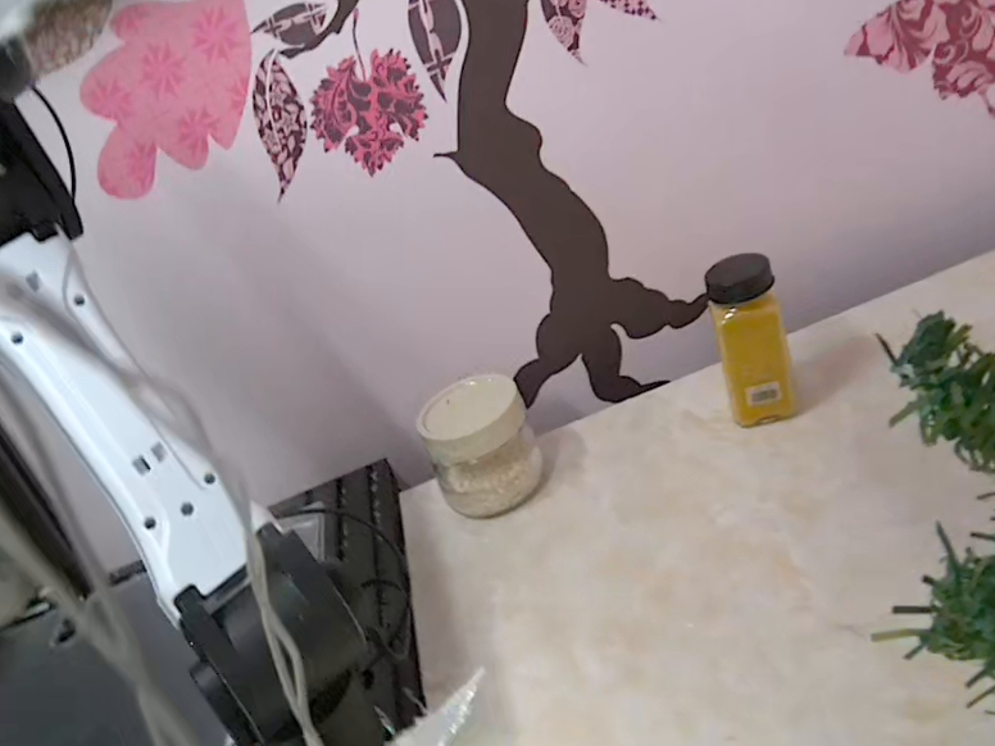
Q: If a spotlight crossed the photo starting at the left edge, would it light the spice bottle @ x=749, y=327 after or before lighting the centre?
A: After.
Q: Sweeping your eyes across from the left edge, would the spice bottle @ x=749, y=327 be seen before or after the midpoint?
A: After.
